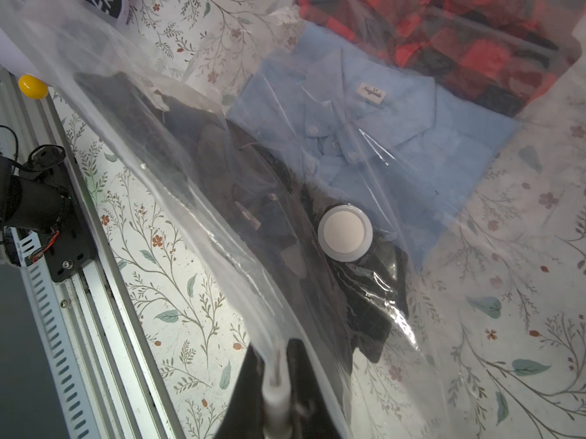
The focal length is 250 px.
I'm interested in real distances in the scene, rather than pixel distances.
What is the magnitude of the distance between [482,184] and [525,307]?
0.407 ft

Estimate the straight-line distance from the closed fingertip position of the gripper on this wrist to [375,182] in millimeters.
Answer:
239

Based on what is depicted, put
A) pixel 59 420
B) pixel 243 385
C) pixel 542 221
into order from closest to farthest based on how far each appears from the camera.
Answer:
pixel 243 385, pixel 542 221, pixel 59 420

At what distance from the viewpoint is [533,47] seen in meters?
0.280

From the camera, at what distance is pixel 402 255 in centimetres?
28.2

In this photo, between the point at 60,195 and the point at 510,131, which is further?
the point at 60,195

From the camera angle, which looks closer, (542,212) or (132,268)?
(542,212)

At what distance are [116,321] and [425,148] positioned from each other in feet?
1.444

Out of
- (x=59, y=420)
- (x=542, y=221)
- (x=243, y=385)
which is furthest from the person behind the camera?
(x=59, y=420)

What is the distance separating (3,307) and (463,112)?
66.9 centimetres

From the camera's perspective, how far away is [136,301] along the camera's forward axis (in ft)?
1.041

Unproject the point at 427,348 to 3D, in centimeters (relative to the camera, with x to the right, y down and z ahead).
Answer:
(14.1, 12.6, 27.2)

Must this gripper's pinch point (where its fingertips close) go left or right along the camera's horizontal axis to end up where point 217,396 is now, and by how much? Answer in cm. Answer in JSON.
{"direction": "left", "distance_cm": 8.4}

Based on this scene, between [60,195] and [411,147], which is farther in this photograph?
[60,195]

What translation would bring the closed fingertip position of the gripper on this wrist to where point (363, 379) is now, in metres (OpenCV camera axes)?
(0.081, 0.111, 0.177)

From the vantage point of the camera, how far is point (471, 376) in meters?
0.264

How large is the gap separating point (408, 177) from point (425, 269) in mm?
98

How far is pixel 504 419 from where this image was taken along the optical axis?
0.255m

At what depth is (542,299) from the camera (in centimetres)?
26.8

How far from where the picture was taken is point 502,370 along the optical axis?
0.262 meters

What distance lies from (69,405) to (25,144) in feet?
1.276

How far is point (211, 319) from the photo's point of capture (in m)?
0.302

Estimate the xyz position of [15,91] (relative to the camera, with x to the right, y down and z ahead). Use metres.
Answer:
(-0.506, -0.218, 0.407)

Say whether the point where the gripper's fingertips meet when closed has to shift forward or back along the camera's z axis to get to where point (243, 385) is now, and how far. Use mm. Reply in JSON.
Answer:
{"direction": "back", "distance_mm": 25}

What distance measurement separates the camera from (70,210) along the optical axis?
0.341 m

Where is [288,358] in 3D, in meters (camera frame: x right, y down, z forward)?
(-0.002, 0.041, 0.079)

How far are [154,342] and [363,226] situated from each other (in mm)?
292
